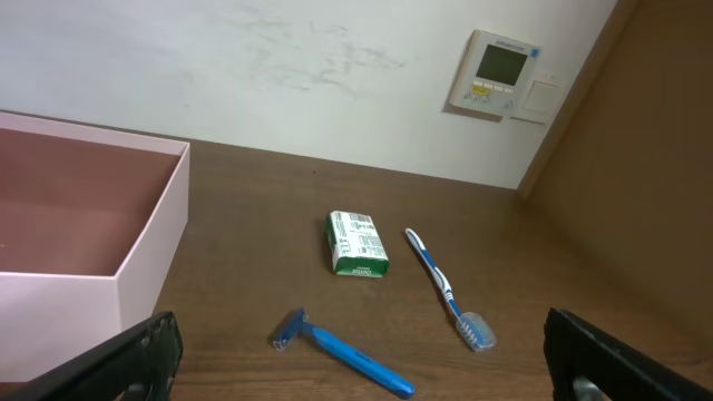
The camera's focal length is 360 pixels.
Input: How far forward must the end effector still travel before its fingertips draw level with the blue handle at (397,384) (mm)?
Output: 120 mm
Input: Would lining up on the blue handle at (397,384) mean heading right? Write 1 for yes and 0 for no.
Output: 1
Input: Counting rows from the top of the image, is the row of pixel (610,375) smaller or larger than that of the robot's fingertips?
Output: larger
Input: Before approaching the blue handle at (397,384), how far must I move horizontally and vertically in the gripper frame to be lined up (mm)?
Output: right: 33 mm and down: 172 mm
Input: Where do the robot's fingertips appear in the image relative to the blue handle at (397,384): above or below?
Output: above
